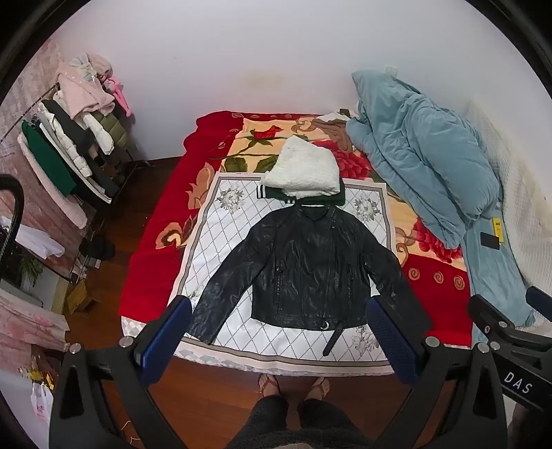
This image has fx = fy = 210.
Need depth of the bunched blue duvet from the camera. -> The bunched blue duvet sits about 0.751 metres away.
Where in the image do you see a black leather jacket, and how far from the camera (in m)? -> (304,266), 0.701 metres
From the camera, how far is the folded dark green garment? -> It's roughly 0.858 metres from the lens.
